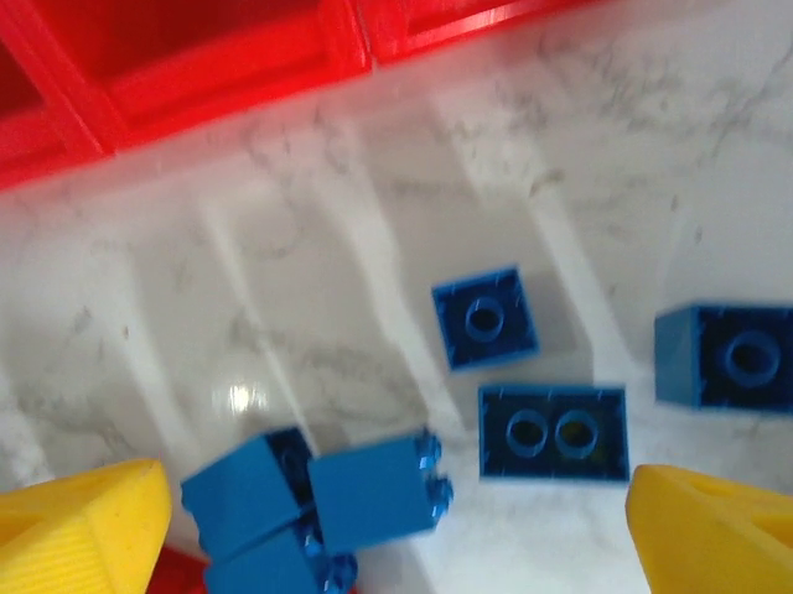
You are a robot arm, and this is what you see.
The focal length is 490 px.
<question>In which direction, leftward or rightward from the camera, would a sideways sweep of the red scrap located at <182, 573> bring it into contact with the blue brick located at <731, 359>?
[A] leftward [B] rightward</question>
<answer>[B] rightward</answer>
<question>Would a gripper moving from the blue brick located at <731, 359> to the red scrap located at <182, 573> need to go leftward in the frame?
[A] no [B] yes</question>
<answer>[B] yes</answer>
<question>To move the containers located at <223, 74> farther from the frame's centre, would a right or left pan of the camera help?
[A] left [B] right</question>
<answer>[B] right</answer>
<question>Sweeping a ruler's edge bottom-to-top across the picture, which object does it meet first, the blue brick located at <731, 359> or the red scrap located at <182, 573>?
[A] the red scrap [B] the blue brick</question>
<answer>[A] the red scrap</answer>
